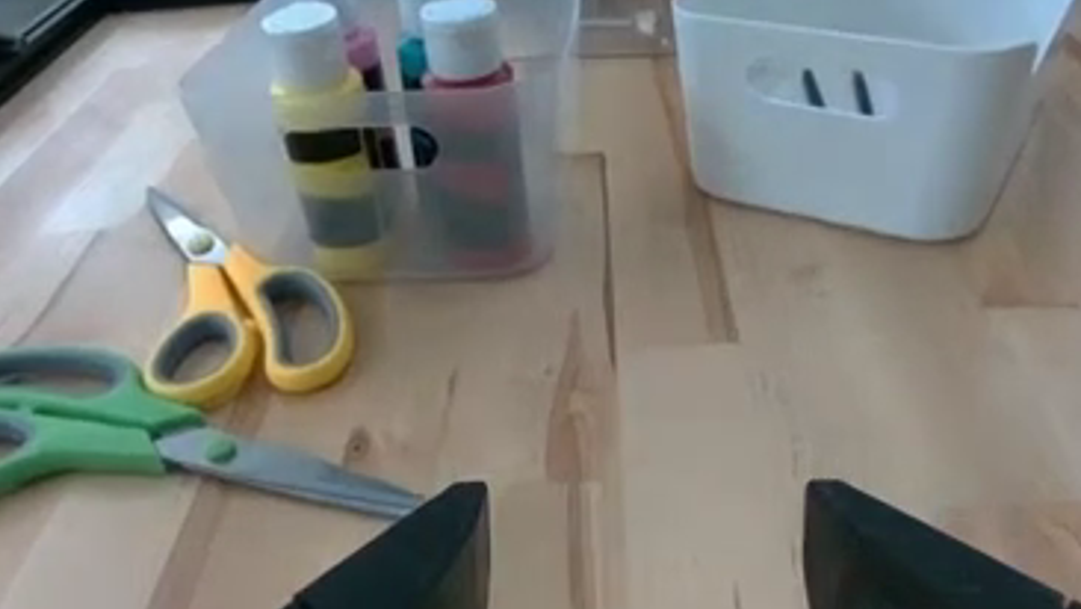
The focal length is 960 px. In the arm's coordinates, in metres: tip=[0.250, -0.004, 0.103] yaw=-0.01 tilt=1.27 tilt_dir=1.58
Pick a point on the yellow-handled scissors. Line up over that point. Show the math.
Yellow-handled scissors: at (243, 294)
Going straight down, the gripper lands: below the image
Gap right in the image: about -0.144 m
Gap up in the image: about 0.231 m
Image right, in the arm's axes = (cos(yaw), sin(yaw)) = (cos(-0.01), sin(-0.01)) = (1.000, -0.010)
Image up, in the arm's axes = (-sin(yaw), cos(yaw)) = (0.010, 1.000)
Move = gap right * image right + gap up * image up = -0.144 * (1.000, -0.010) + 0.231 * (0.010, 1.000) = (-0.142, 0.232) m
Target = tip + move = (0.250, -0.004) + (-0.142, 0.232) = (0.108, 0.228) m
Length of the move = sqrt((-0.142)^2 + 0.232^2) = 0.272 m
Already lined up (within 0.02 m)? 0.272 >= 0.02, so no
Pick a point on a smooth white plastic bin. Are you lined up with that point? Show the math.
Smooth white plastic bin: at (781, 158)
Going straight down, the gripper lands: below the image
Gap right in the image: about 0.068 m
Gap up in the image: about 0.274 m
Image right, in the arm's axes = (cos(yaw), sin(yaw)) = (cos(-0.01), sin(-0.01)) = (1.000, -0.010)
Image up, in the arm's axes = (-sin(yaw), cos(yaw)) = (0.010, 1.000)
Move = gap right * image right + gap up * image up = 0.068 * (1.000, -0.010) + 0.274 * (0.010, 1.000) = (0.071, 0.273) m
Target = tip + move = (0.250, -0.004) + (0.071, 0.273) = (0.321, 0.269) m
Length of the move = sqrt(0.071^2 + 0.273^2) = 0.282 m
Lined up (within 0.02 m)? 0.282 >= 0.02, so no
